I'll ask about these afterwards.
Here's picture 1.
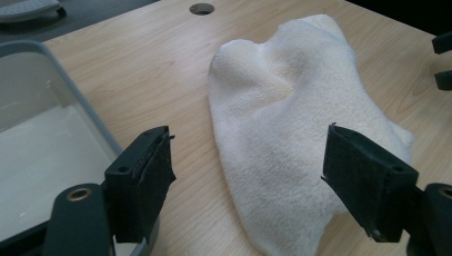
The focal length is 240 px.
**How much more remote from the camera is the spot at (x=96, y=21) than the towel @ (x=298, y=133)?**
Approx. 10 inches.

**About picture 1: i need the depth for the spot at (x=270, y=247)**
Approx. 8 inches.

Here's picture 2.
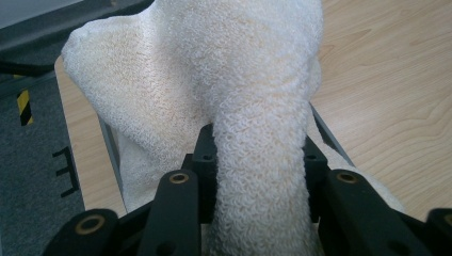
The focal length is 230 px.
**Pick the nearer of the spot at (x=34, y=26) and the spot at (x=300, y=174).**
The spot at (x=300, y=174).

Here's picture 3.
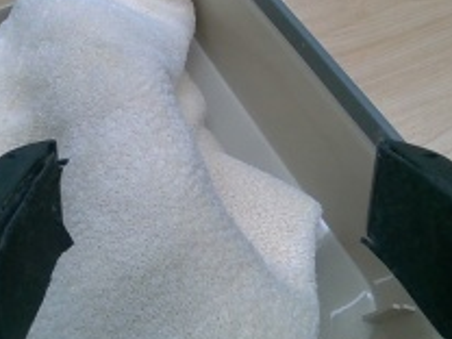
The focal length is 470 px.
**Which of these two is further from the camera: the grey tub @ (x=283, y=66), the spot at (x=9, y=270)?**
The grey tub @ (x=283, y=66).

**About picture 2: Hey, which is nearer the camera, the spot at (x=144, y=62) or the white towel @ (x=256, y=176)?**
The white towel @ (x=256, y=176).

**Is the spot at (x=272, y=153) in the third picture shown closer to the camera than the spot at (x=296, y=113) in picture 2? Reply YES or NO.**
NO.

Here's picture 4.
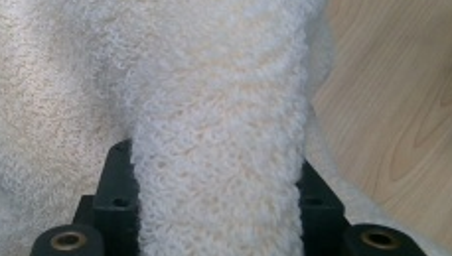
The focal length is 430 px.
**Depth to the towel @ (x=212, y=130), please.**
Approx. 3 inches.

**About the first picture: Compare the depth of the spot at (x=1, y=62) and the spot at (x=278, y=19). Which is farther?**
The spot at (x=278, y=19).

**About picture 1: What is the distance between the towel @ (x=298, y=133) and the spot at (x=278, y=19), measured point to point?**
Approx. 13 inches.

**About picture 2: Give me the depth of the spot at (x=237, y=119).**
Approx. 3 inches.

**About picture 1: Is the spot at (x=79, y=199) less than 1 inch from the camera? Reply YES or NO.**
NO.

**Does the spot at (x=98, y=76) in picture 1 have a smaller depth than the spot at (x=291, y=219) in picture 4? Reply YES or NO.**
NO.

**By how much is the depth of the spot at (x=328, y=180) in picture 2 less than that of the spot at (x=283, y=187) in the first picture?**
5 inches.

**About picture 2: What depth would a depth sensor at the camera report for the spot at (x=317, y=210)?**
Approx. 3 inches.

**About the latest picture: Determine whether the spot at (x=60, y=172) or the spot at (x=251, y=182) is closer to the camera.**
The spot at (x=251, y=182).

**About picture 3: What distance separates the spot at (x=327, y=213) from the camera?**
Approx. 11 inches.

